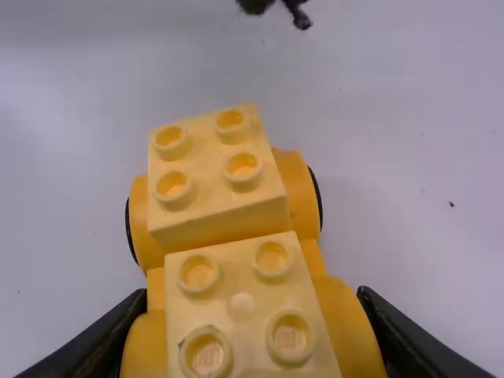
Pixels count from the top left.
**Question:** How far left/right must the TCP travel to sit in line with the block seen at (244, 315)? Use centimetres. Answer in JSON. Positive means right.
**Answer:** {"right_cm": -0.2}

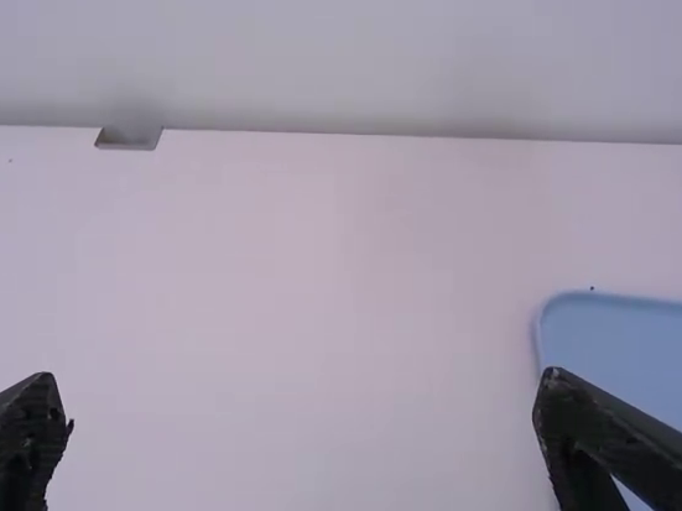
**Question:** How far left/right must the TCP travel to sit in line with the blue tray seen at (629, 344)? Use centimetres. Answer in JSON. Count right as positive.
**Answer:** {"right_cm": 22.6}

